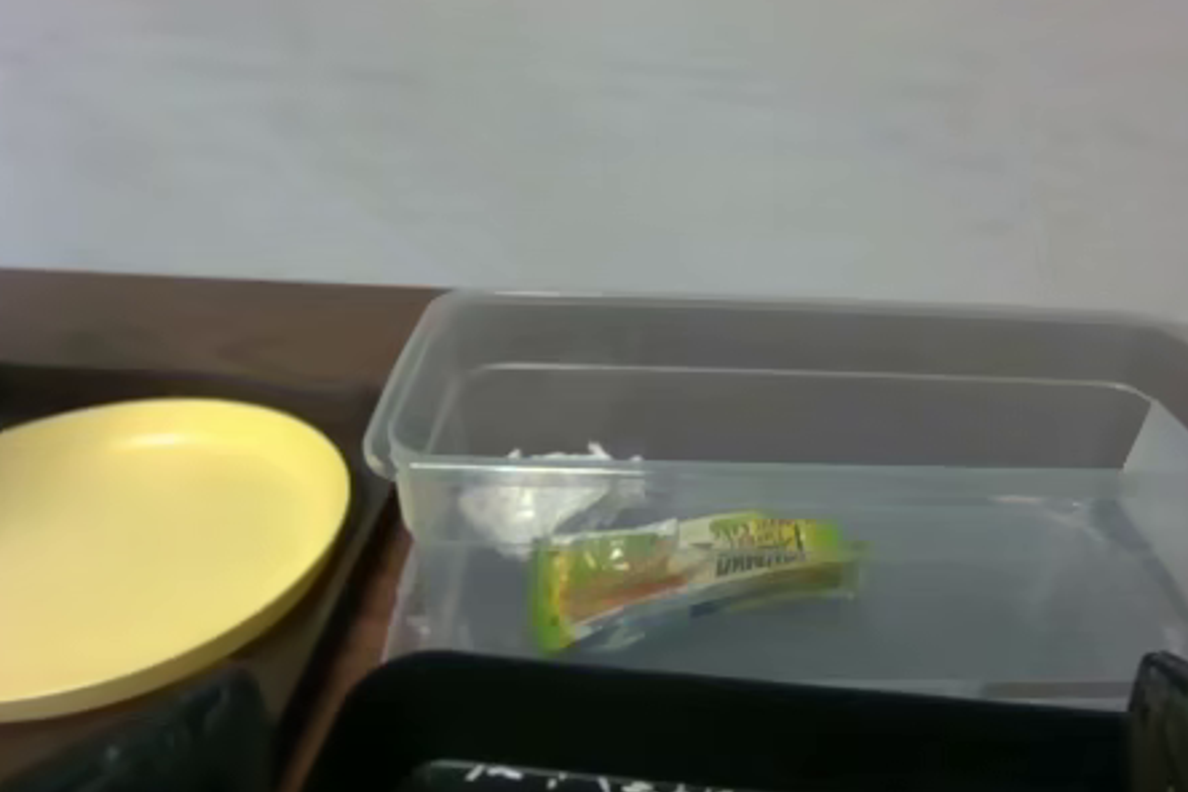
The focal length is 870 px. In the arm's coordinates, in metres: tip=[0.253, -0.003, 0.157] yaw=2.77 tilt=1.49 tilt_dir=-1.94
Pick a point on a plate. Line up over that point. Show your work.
Plate: at (84, 555)
Going straight down, the gripper lands: below the picture
Offset right in the picture ≈ -0.237 m
Offset up in the picture ≈ 0.210 m
Picture right, in the arm's axes = (cos(yaw), sin(yaw)) = (cos(2.77), sin(2.77)) = (-0.932, 0.363)
Picture up, in the arm's axes = (-sin(yaw), cos(yaw)) = (-0.363, -0.932)
Move = offset right · picture right + offset up · picture up = -0.237 · (-0.932, 0.363) + 0.210 · (-0.363, -0.932) = (0.145, -0.282) m
Target = tip + move = (0.253, -0.003) + (0.145, -0.282) = (0.398, -0.285) m
Length of the move = √(0.145² + (-0.282)²) = 0.317 m
Already lined up (within 0.02 m)? 0.317 ≥ 0.02, so no
